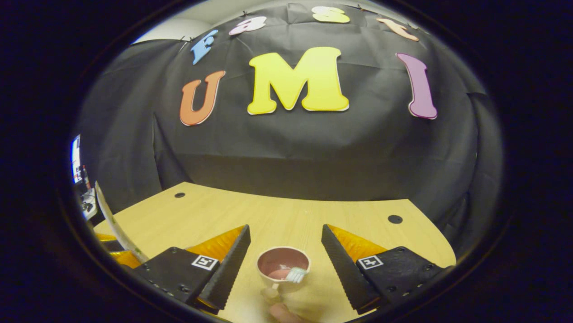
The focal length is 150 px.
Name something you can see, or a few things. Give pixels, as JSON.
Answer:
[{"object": "toothbrush", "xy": [295, 274]}]

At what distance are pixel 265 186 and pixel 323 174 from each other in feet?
0.730

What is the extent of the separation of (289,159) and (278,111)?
0.612 feet

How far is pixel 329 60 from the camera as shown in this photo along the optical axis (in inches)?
14.42

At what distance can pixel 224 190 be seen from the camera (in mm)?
599

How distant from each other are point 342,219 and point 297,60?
2.037 ft

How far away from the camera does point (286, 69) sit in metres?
0.419

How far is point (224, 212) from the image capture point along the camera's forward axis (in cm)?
42.5

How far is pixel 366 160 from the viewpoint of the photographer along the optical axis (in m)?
0.410

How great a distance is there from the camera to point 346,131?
403mm

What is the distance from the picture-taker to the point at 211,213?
41.2 centimetres

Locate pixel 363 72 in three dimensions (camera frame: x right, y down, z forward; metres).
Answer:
(0.255, -0.336, 0.340)

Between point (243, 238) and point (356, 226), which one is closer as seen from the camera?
point (243, 238)

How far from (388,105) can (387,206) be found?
389 millimetres

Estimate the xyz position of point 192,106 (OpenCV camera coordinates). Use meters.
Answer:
(-0.456, -0.307, 0.549)

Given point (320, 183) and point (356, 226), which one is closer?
point (356, 226)

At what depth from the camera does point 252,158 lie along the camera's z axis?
19.98 inches

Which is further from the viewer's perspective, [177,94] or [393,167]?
[177,94]
